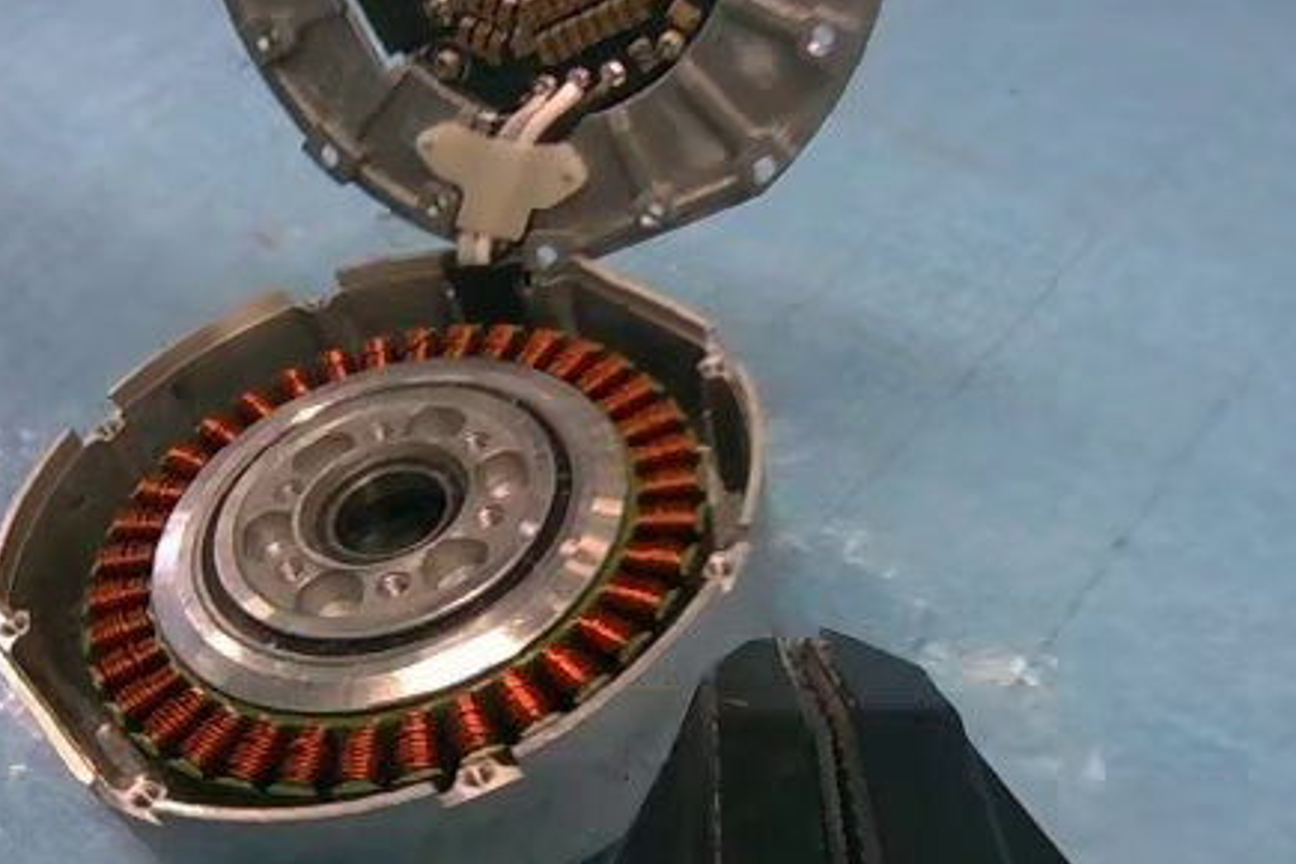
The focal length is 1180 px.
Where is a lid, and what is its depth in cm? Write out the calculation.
Position in the image: (546, 7)
Edges: (242, 44), (868, 44)
Span in the image = 868 - 242 = 626 px
Actual span: about 9.0 cm
Depth = focal length * actual span / span in the image = 1180 * 9.0 / 626 = 17.0 cm
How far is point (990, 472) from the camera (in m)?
0.183
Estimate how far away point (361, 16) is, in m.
0.170
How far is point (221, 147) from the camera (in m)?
0.285
